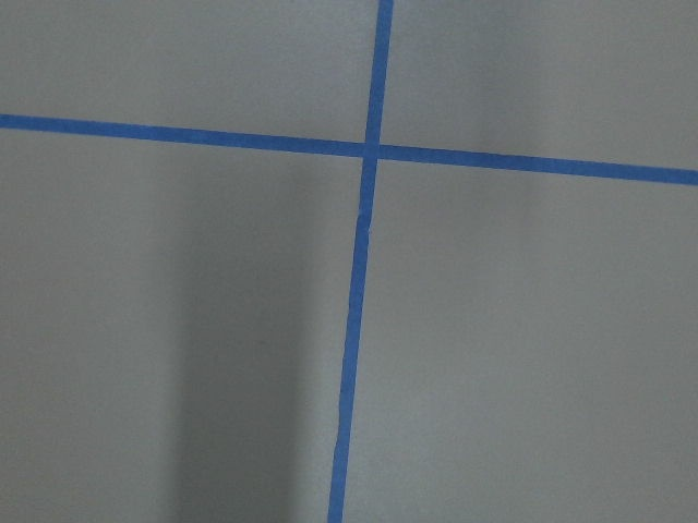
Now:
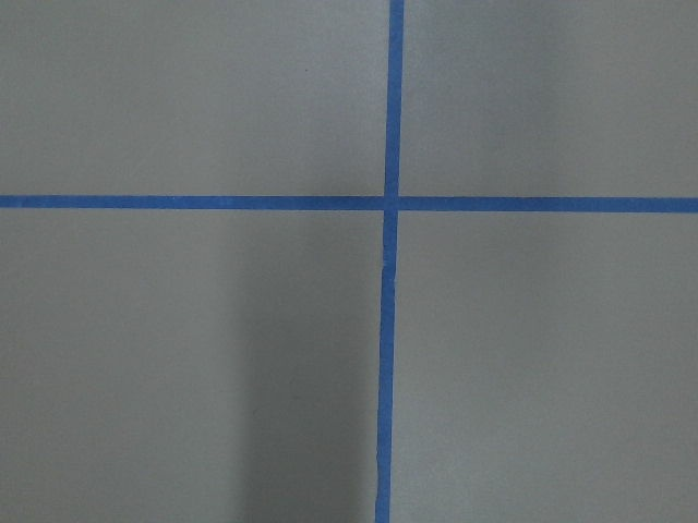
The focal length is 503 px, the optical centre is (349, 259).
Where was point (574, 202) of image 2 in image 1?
[552, 163]
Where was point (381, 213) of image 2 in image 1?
[360, 159]
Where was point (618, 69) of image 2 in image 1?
[607, 33]
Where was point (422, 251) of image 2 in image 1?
[399, 202]
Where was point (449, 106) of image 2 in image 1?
[438, 54]
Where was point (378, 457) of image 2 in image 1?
[341, 404]
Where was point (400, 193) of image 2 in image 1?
[381, 141]
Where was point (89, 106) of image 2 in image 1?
[51, 18]
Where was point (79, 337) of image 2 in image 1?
[30, 268]
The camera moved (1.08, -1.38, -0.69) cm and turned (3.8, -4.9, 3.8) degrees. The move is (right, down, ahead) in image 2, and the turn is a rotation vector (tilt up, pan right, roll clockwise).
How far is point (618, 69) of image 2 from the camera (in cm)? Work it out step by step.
In image 1: (607, 33)
Lens distortion: small
Without the rotation = (607, 33) rotated by (-3.8, 4.9, -3.8) degrees = (640, 44)
Disparity in y = 44 - 69 = -25 px
Pixels from centre = 44 - 259 = -215 px
Depth = (focal length * move down - pixels from centre * move ahead) / disparity = (503 * (-1.38) - (-215) * (-0.69)) / (-25) = (-694.14 - 148.35) / (-25) = -842.49 / (-25) = 33.7 cm
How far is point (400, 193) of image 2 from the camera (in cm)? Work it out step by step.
In image 1: (381, 141)
Lens distortion: small
Without the rotation = (381, 141) rotated by (-3.8, 4.9, -3.8) degrees = (417, 172)
Disparity in y = 172 - 193 = -21 px
Pixels from centre = 172 - 259 = -87 px
Depth = (focal length * move down - pixels from centre * move ahead) / disparity = (503 * (-1.38) - (-87) * (-0.69)) / (-21) = (-694.14 - 60.03) / (-21) = -754.17 / (-21) = 35.9 cm
